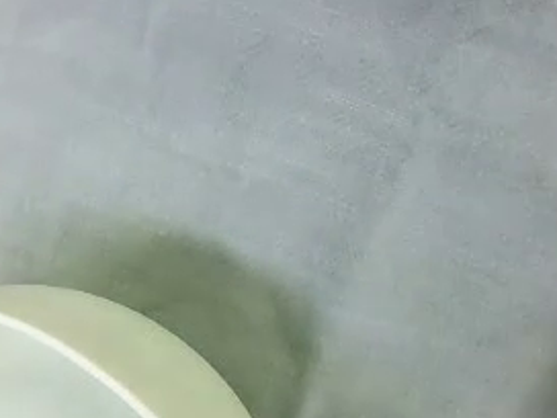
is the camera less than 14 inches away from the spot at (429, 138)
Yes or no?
Yes.
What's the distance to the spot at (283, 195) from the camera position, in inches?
6.4 inches.
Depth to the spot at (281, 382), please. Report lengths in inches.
6.8 inches.
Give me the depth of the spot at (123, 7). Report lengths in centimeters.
16.1 centimeters.
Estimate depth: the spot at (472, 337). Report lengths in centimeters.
15.5 centimeters.
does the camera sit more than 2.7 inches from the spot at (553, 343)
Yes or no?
Yes.
